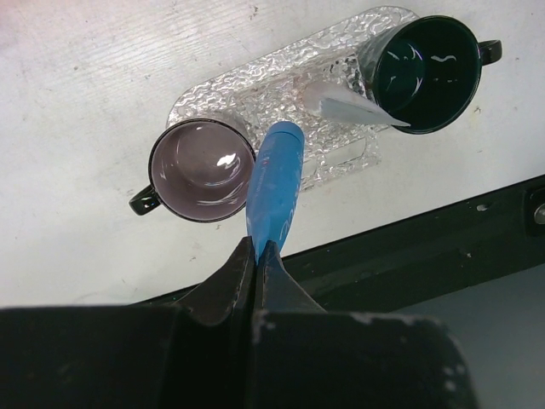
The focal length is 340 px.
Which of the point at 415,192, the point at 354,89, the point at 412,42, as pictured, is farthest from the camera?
the point at 415,192

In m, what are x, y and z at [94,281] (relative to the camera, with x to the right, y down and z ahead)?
(-0.216, 0.090, 0.407)

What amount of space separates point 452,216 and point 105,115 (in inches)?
16.44

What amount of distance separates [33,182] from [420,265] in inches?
18.53

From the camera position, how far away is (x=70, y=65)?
314mm

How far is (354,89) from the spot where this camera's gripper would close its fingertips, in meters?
0.176

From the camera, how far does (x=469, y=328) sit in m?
0.498

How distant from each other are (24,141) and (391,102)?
0.377 m

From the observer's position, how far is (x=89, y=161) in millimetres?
350

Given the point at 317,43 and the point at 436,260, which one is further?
the point at 436,260

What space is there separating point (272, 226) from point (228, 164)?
0.736 feet

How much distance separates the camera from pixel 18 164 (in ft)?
1.130

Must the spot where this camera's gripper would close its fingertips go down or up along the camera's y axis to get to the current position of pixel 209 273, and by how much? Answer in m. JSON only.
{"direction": "down", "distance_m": 0.064}

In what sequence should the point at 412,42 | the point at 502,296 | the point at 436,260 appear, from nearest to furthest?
the point at 412,42 → the point at 436,260 → the point at 502,296

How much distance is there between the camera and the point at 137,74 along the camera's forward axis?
0.323 metres

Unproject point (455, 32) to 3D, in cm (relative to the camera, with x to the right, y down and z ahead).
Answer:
(14.3, -13.6, 25.7)

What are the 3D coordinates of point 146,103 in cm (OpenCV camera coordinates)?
(-12.4, -10.5, 33.3)

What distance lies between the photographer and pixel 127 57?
12.43 inches

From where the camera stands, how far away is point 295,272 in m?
0.428

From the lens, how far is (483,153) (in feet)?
1.276

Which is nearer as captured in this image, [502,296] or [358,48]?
[358,48]

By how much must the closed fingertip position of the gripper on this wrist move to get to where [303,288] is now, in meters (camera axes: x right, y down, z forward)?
(0.048, 0.088, 0.289)

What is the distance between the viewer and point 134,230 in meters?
0.386

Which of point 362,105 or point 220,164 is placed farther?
point 220,164

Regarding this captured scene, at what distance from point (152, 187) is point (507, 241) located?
449mm

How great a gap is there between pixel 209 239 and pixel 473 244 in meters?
0.341

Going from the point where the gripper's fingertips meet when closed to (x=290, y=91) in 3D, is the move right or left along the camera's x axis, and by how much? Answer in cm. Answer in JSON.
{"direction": "right", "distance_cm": 2.5}
